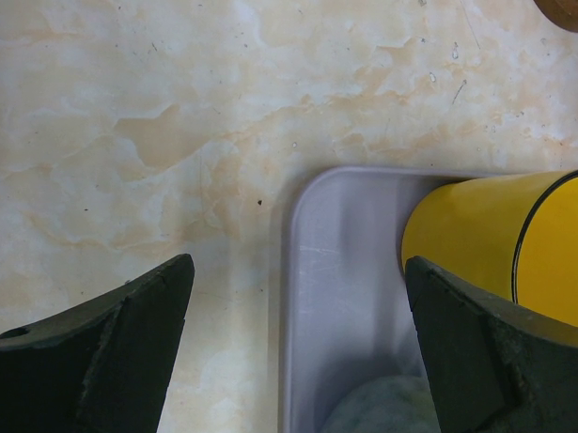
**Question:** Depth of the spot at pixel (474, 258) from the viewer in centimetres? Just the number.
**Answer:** 15.9

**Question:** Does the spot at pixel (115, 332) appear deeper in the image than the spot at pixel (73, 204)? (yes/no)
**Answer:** No

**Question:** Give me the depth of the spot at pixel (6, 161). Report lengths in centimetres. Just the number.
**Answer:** 16.2

